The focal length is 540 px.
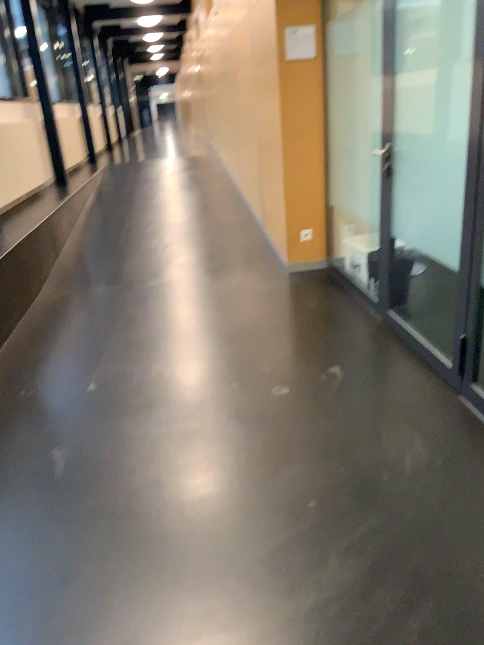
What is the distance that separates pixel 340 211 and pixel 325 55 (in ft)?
3.74

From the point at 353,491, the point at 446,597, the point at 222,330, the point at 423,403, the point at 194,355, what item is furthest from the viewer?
the point at 222,330

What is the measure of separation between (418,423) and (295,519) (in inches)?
30.8

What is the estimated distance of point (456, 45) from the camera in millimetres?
2090

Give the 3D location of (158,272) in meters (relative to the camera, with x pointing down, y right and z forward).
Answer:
(-0.38, -0.72, 4.73)

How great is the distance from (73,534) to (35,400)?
1105 millimetres

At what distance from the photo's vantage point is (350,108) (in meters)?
3.92

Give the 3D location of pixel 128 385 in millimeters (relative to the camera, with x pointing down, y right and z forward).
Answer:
(372, -595, 2838)

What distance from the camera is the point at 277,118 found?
155 inches

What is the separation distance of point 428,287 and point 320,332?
853 mm

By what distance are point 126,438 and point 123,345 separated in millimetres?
1072

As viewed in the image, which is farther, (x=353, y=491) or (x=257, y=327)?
(x=257, y=327)

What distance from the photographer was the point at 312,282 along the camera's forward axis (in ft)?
13.9

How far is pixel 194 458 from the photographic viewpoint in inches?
85.9

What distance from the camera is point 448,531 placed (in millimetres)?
1723

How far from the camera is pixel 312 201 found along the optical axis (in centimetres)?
420

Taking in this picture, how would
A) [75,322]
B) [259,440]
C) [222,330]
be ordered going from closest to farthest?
1. [259,440]
2. [222,330]
3. [75,322]

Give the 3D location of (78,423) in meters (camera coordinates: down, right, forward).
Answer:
(0.51, -0.77, 2.52)

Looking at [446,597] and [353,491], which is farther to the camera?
[353,491]

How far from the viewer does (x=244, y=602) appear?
1.52m

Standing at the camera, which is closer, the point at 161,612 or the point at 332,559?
the point at 161,612

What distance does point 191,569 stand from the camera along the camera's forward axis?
5.40 ft

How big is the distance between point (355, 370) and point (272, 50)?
2.43 m
